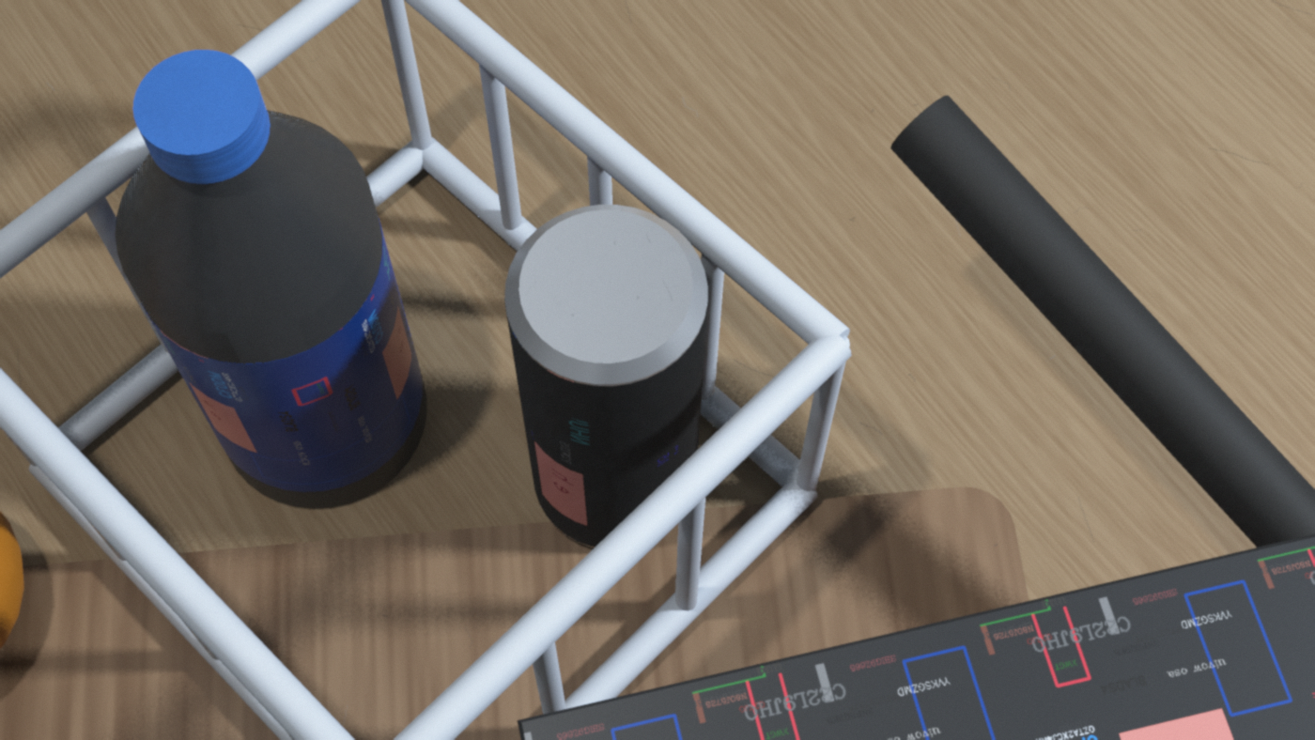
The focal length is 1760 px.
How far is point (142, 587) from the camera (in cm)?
55.0
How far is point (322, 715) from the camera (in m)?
0.427
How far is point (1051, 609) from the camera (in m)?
0.334
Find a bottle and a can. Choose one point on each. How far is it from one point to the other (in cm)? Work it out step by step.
Bottle: pixel (270, 285), depth ≈ 45.1 cm
Can: pixel (606, 361), depth ≈ 44.7 cm
Offset across the image ≈ 8.8 cm
Depth offset = 45.1 − 44.7 = 0.4 cm
Straight-line distance = √(offset across the image² + depth offset²) = √(8.8² + 0.4²) = 8.8 cm
